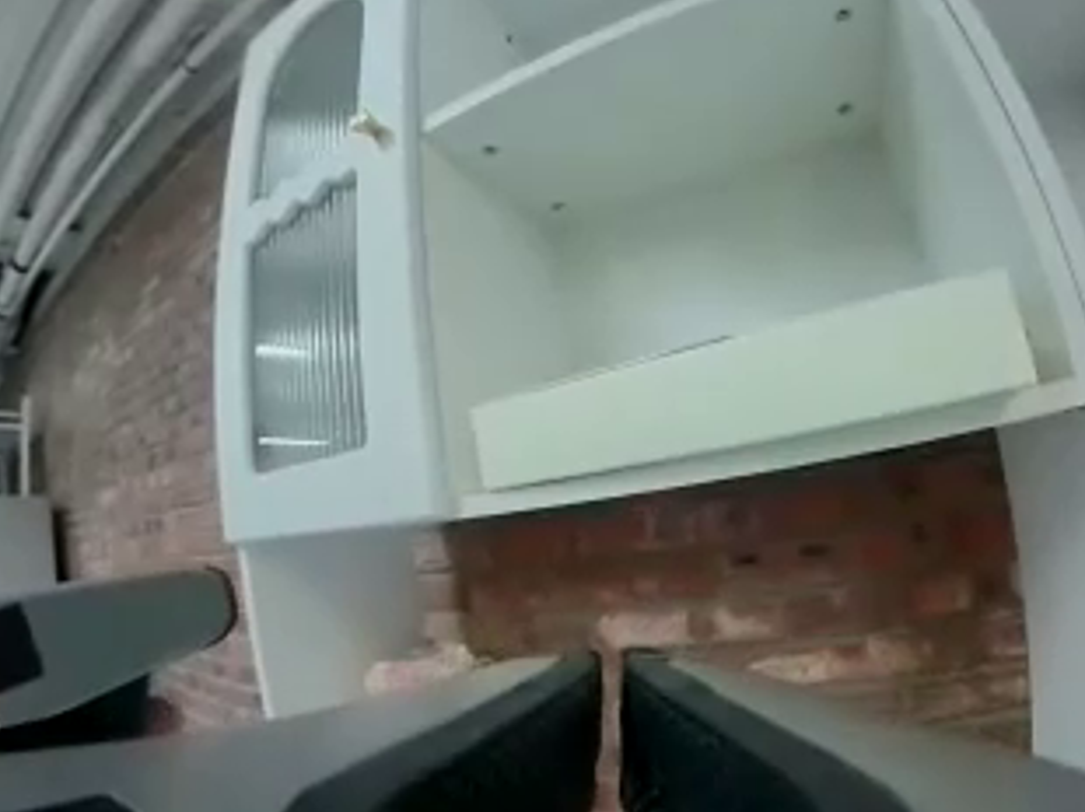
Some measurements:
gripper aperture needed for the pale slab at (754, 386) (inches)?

2.2 in

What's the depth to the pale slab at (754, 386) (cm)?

27.2 cm

